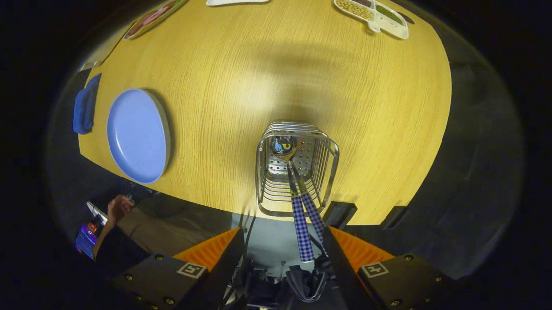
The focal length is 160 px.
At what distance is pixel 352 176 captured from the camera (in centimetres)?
27.0

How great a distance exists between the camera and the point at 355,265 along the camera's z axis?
67mm

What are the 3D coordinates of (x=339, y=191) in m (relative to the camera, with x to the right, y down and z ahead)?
(0.121, 0.080, 0.288)

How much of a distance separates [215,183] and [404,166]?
1.238 ft

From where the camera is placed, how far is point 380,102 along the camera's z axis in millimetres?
207

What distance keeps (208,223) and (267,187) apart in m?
0.29

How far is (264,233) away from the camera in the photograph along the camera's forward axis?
51.56 inches

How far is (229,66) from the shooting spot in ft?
0.66

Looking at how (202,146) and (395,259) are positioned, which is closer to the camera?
(395,259)

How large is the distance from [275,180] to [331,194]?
118mm

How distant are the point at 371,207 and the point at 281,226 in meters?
1.11

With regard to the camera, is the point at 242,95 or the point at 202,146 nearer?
the point at 242,95

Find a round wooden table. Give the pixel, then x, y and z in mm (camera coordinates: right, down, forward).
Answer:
(273, 68), at (-6, -142, 201)

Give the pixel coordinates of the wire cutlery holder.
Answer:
(297, 169)

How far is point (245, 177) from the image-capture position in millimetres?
279

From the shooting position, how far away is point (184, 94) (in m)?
0.22

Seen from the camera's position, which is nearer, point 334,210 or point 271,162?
point 271,162

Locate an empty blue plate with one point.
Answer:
[138,135]

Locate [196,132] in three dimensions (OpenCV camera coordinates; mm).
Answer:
(-135, -46, 251)

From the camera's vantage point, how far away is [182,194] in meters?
0.32
